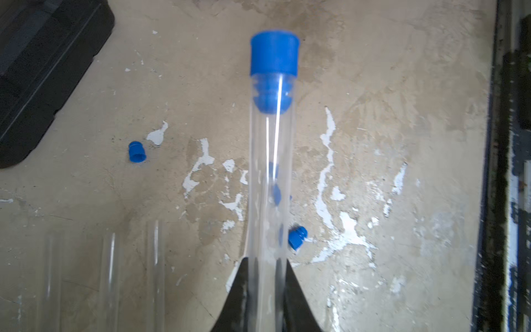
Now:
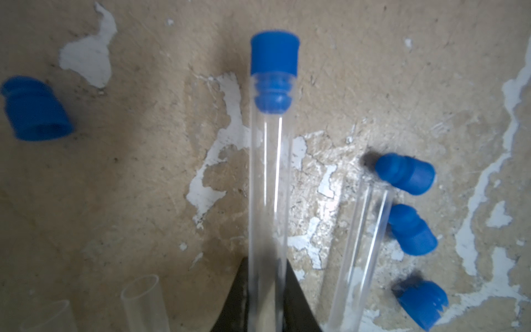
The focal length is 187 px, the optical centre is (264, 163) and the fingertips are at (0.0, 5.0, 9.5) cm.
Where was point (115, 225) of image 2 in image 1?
[151, 197]
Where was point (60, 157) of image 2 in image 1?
[137, 169]
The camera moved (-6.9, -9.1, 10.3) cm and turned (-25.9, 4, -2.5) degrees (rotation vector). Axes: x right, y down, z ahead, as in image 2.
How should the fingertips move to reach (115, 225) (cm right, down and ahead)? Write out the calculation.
Same point in image 1: (151, 197)
Lens distortion: small
Corrected for the turn = (151, 197) rotated by (25.9, -4, 2.5) degrees = (129, 105)
Parallax in y = 105 - 225 = -120 px
Pixels from centre = 105 - 163 = -58 px
Depth = (focal length * move down - pixels from centre * move ahead) / parallax = (187 * (-9.1) - (-58) * 10.3) / (-120) = (-1701.7 - (-597.4)) / (-120) = -1104.3 / (-120) = 9.2 cm
Right of the camera ≈ -7.3 cm
Down from the camera ≈ 2.8 cm
Offset = (right, down, depth) - fingertips = (-7.3, 2.8, 9.2) - (0.0, 5.0, 9.5) = (-7.3, -2.2, -0.3) cm
Would the fingertips close on that exact spot? no
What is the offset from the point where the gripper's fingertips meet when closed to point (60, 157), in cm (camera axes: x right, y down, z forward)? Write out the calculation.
Same point in image 1: (137, 169)
Lens distortion: small
Corrected for the turn = (137, 169) rotated by (25.9, -4, 2.5) degrees = (104, 70)
Parallax in y = 70 - 157 = -87 px
Pixels from centre = 70 - 163 = -93 px
Depth = (focal length * move down - pixels from centre * move ahead) / parallax = (187 * (-9.1) - (-93) * 10.3) / (-87) = (-1701.7 - (-957.9)) / (-87) = -743.8 / (-87) = 8.5 cm
Right of the camera = (x - centre x) * depth / focal length = (60 - 264) * 8.5 / 187 = -9.3 cm
Down from the camera = (y - centre y) * depth / focal length = (157 - 163) * 8.5 / 187 = -0.3 cm
Offset = (right, down, depth) - fingertips = (-9.3, -0.3, 8.5) - (0.0, 5.0, 9.5) = (-9.3, -5.3, -1.0) cm
Would the fingertips close on that exact spot? no
